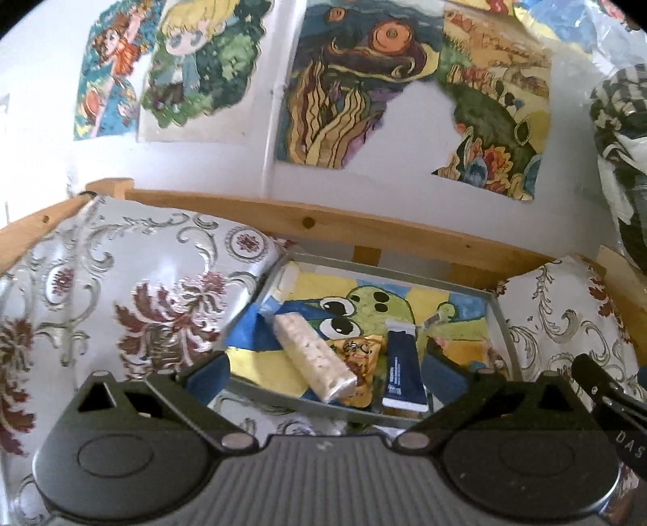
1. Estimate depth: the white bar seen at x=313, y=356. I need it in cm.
It's roughly 31.4cm from the lens.
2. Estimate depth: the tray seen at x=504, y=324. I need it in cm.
It's roughly 39.4cm from the lens.
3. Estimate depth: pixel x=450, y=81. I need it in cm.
It's roughly 42.9cm from the lens.
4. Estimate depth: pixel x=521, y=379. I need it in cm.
It's roughly 30.6cm from the lens.
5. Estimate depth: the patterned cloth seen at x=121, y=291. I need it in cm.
It's roughly 29.9cm from the lens.
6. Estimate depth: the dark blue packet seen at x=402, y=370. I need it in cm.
It's roughly 31.1cm from the lens.
